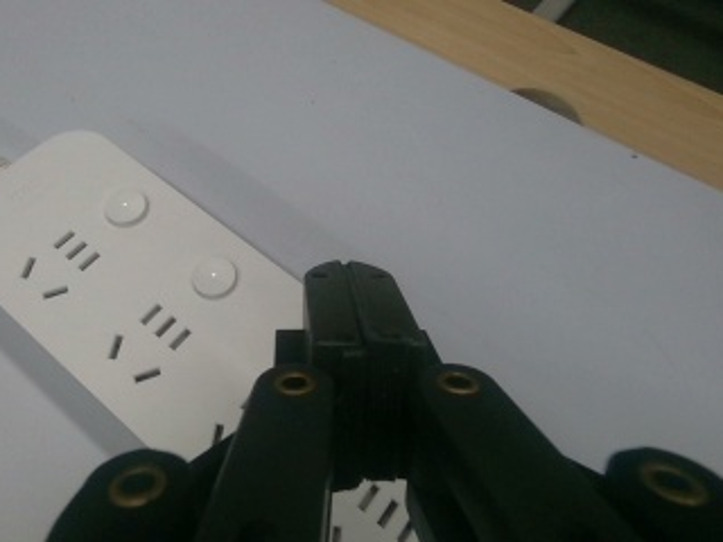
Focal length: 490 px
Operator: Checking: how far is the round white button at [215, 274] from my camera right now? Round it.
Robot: Close to 0.16 metres.
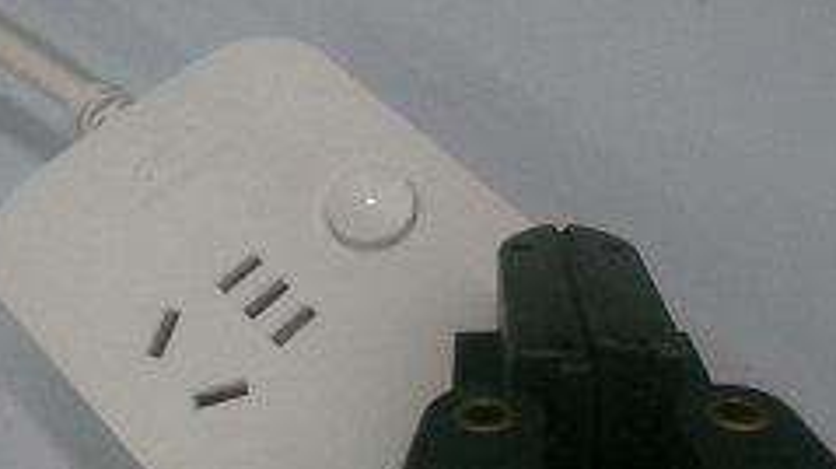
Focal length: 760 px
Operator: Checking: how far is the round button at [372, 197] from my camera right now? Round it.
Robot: Close to 0.12 metres.
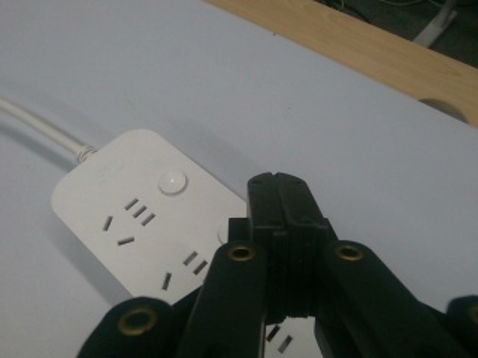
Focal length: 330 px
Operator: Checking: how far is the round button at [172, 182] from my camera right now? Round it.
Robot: Close to 0.17 metres.
